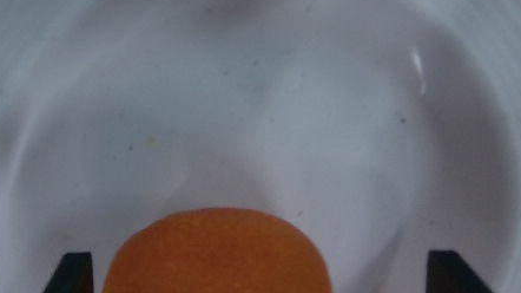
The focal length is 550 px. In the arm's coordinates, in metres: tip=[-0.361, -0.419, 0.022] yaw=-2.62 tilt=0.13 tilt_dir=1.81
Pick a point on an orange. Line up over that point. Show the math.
Orange: pixel (210, 279)
Going straight down, the gripper lands at: (254, 266)
Error right in the picture ≈ -0.012 m
Error up in the picture ≈ 0.003 m
Picture right, in the arm's axes = (cos(yaw), sin(yaw)) = (cos(-2.62), sin(-2.62)) = (-0.867, -0.498)
Picture up, in the arm's axes = (-sin(yaw), cos(yaw)) = (0.498, -0.867)
Move = error right × picture right + error up × picture up = -0.012 × (-0.867, -0.498) + 0.003 × (0.498, -0.867) = (0.012, 0.003) m
New position = tip + move = (-0.361, -0.419) + (0.012, 0.003) = (-0.349, -0.416) m
Length of the move = √(0.012² + 0.003²) = 0.012 m
Lined up before the move (within 0.02 m)? 0.012 < 0.02, so yes
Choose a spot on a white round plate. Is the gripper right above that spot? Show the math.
White round plate: pixel (285, 20)
Going straight down, the gripper lands at: (254, 266)
Error right in the picture ≈ 0.011 m
Error up in the picture ≈ 0.069 m
Picture right, in the arm's axes = (cos(yaw), sin(yaw)) = (cos(-2.62), sin(-2.62)) = (-0.867, -0.498)
Picture up, in the arm's axes = (-sin(yaw), cos(yaw)) = (0.498, -0.867)
Move = error right × picture right + error up × picture up = 0.011 × (-0.867, -0.498) + 0.069 × (0.498, -0.867) = (0.025, -0.065) m
New position = tip + move = (-0.361, -0.419) + (0.025, -0.065) = (-0.336, -0.484) m
Length of the move = √(0.025² + (-0.065)²) = 0.070 m
Lined up (within 0.02 m)? 0.070 ≥ 0.02, so no
